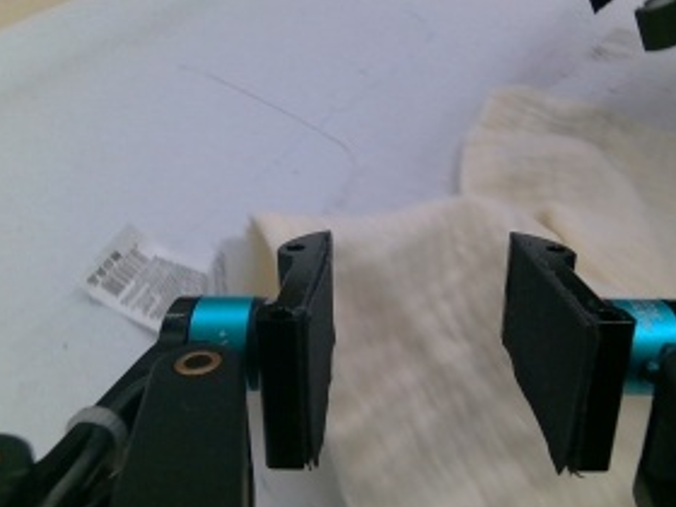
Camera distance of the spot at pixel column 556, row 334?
8.2 cm
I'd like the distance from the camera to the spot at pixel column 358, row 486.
15.1 cm
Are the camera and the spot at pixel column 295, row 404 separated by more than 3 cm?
Yes
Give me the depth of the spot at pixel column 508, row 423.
16.2 cm
